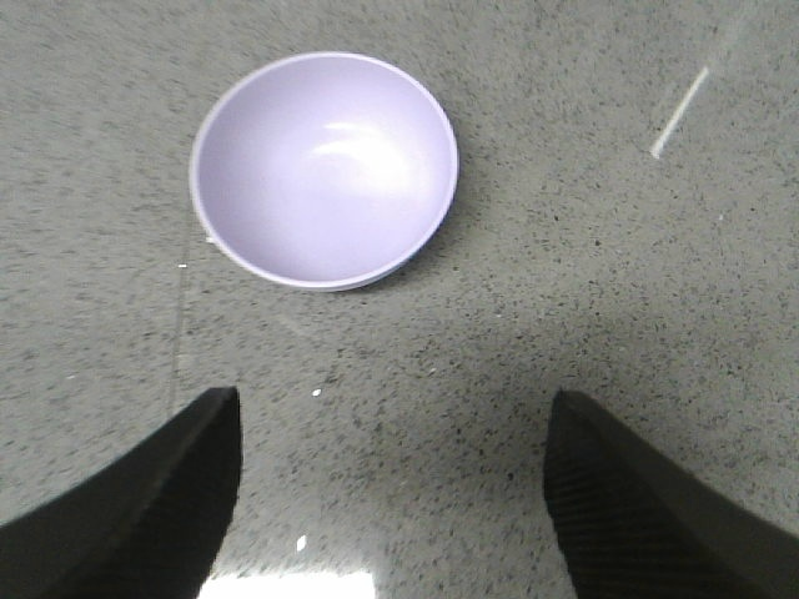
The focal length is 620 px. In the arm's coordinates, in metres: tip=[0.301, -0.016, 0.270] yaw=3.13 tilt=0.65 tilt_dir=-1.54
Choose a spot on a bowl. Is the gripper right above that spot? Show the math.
Bowl: pixel (322, 174)
Where the gripper would land: (403, 448)
Gap right in the image ≈ -0.049 m
Gap up in the image ≈ 0.152 m
Image right, in the arm's axes = (cos(yaw), sin(yaw)) = (cos(3.13), sin(3.13)) = (-1.000, 0.012)
Image up, in the arm's axes = (-sin(yaw), cos(yaw)) = (-0.012, -1.000)
Move = gap right · image right + gap up · image up = -0.049 · (-1.000, 0.012) + 0.152 · (-0.012, -1.000) = (0.047, -0.153) m
Target = tip + move = (0.301, -0.016) + (0.047, -0.153) = (0.348, -0.169) m
Distance to move = √(0.047² + (-0.153)²) = 0.160 m
Lined up (within 0.02 m)? 0.160 ≥ 0.02, so no
